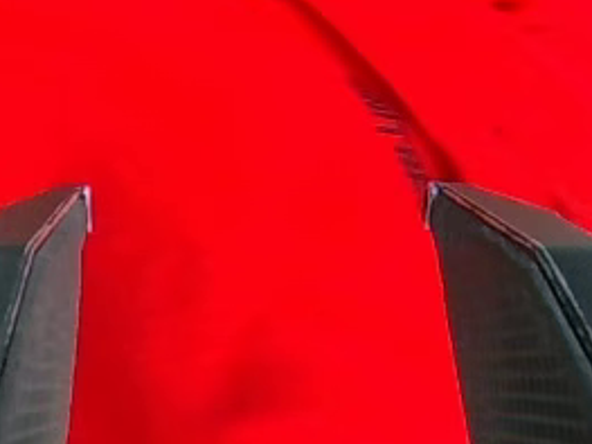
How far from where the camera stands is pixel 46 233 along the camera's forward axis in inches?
3.07

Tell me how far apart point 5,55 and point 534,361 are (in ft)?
0.63

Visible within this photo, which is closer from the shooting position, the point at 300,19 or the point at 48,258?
the point at 48,258

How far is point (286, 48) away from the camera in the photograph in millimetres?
239

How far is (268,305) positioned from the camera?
19.4 centimetres

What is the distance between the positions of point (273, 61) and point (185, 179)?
0.148 ft

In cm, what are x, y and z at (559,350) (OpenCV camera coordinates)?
(2.0, 1.0, 7.2)

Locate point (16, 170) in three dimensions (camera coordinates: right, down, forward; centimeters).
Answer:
(-6.9, -1.3, 21.3)

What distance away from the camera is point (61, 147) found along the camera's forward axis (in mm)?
217

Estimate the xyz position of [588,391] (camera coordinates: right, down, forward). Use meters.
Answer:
(0.021, 0.012, 0.068)

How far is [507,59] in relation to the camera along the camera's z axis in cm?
24.1

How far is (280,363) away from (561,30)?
0.425ft

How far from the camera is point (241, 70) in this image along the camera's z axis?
0.764 feet

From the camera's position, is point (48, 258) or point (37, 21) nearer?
point (48, 258)

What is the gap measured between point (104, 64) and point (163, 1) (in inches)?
1.13

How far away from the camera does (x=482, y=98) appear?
233mm

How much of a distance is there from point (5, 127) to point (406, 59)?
0.353ft

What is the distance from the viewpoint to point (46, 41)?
0.771ft

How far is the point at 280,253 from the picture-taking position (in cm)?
20.2

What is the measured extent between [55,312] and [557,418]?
0.142ft

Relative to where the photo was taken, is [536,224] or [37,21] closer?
[536,224]
